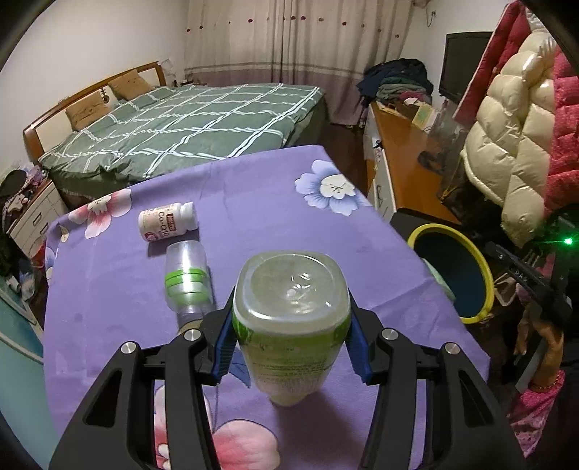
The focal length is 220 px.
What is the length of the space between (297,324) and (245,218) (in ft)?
0.879

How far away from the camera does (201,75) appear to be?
7.937 ft

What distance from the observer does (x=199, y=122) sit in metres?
1.086

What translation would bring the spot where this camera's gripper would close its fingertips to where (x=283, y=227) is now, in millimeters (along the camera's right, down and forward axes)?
(-6, -49, 192)

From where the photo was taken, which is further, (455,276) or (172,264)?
(455,276)

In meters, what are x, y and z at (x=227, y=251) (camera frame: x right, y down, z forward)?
(-0.080, 0.017, 0.290)

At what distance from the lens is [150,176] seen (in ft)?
2.461

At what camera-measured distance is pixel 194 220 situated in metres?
0.295

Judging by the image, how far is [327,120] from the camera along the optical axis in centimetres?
206.2

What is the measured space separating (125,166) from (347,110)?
2578mm

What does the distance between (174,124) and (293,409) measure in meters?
1.466

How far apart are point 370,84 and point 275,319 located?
2.444 meters

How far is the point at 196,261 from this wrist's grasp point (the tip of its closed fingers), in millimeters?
136

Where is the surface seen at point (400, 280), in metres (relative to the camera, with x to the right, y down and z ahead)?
(0.150, 0.056, 0.265)

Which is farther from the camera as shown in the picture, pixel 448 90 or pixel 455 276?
pixel 448 90

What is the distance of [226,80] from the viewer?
2468 mm

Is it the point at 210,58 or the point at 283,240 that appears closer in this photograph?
the point at 283,240

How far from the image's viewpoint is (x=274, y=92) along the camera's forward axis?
5.114 feet

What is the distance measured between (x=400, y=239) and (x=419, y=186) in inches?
23.24

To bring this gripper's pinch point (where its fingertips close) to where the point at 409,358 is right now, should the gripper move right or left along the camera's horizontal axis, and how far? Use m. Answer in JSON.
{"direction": "right", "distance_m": 0.042}

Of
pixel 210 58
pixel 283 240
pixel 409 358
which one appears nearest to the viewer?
pixel 409 358

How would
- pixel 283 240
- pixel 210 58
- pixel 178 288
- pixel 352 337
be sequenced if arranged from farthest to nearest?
pixel 210 58, pixel 283 240, pixel 178 288, pixel 352 337

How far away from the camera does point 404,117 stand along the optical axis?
1.427m

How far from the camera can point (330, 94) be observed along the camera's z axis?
2340 mm

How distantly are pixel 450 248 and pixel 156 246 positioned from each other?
0.592m

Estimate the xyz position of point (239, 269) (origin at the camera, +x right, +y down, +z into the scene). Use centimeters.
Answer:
(-6.0, 3.9, 27.3)

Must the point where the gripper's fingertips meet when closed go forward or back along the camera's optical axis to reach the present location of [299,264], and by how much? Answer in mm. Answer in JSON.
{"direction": "back", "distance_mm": 34}
